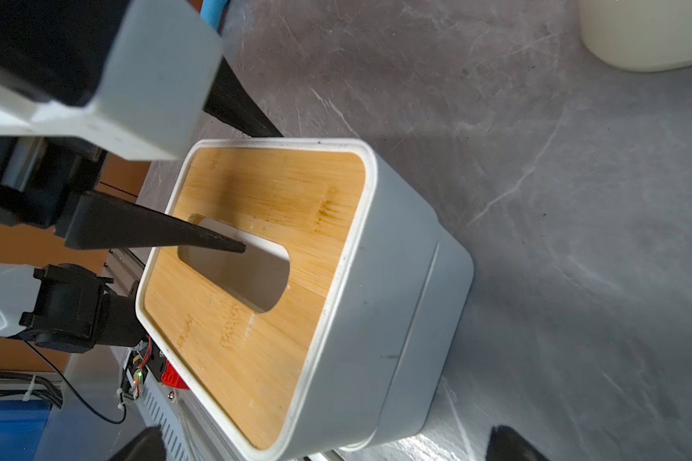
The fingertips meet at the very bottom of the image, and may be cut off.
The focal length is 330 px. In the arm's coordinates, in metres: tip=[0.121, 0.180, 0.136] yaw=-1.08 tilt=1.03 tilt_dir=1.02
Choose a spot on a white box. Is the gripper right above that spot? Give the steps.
White box: at (426, 327)
Going straight down, the gripper lands at: (474, 420)
Offset right in the image ≈ -0.006 m
Offset up in the image ≈ 0.044 m
Image right, in the arm's axes = (cos(yaw), sin(yaw)) = (cos(-1.08), sin(-1.08)) = (0.471, -0.882)
Image up, in the arm's axes = (-sin(yaw), cos(yaw)) = (0.882, 0.471)
Move = offset right × image right + offset up × image up = -0.006 × (0.471, -0.882) + 0.044 × (0.882, 0.471) = (0.036, 0.026) m
Target = tip + move = (0.121, 0.180) + (0.036, 0.026) = (0.157, 0.206) m
Distance to move = √(0.036² + 0.026²) = 0.044 m
Lined up (within 0.02 m)? 0.044 ≥ 0.02, so no
